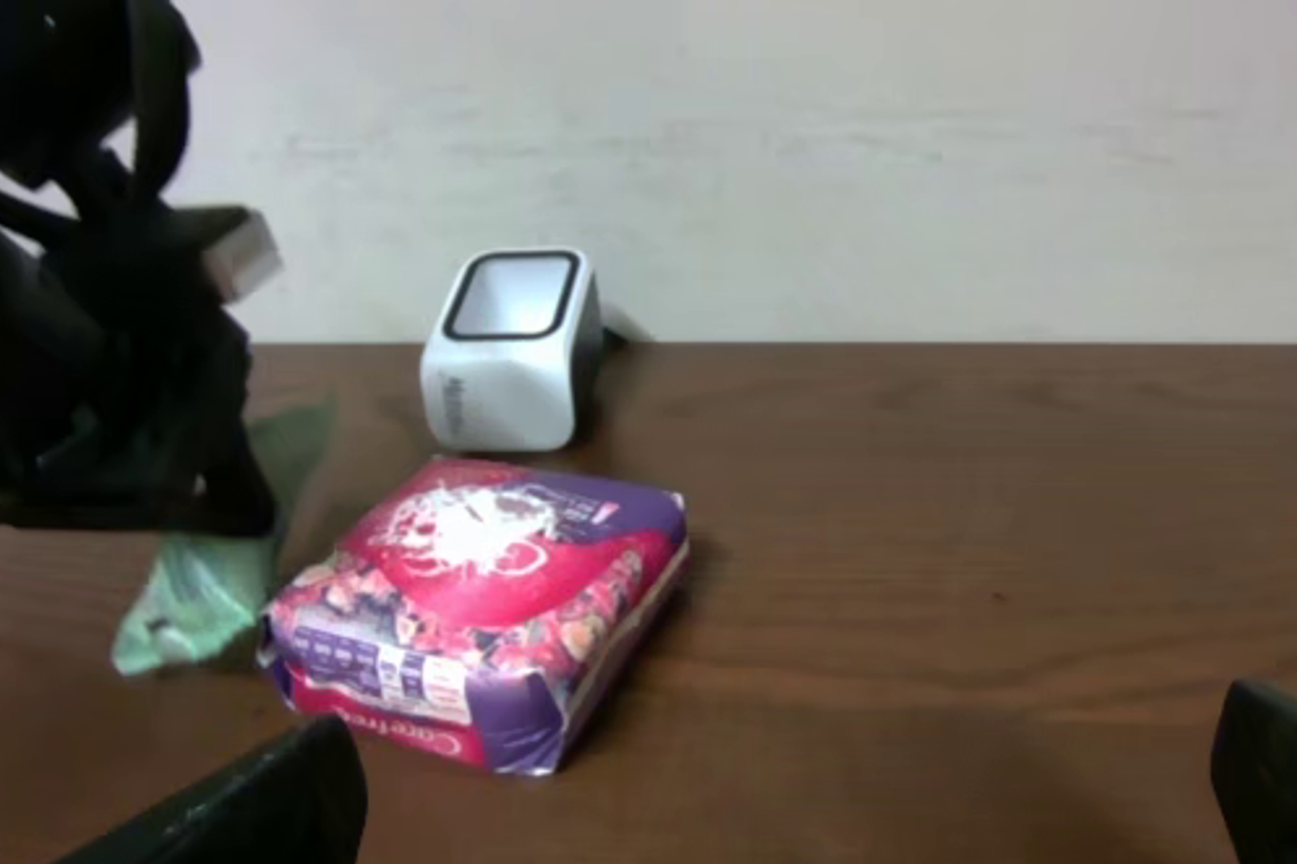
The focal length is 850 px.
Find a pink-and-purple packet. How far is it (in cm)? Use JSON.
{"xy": [452, 635], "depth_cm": 28.2}
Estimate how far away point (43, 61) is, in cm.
20.9
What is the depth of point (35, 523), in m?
0.270
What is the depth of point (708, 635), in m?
0.357
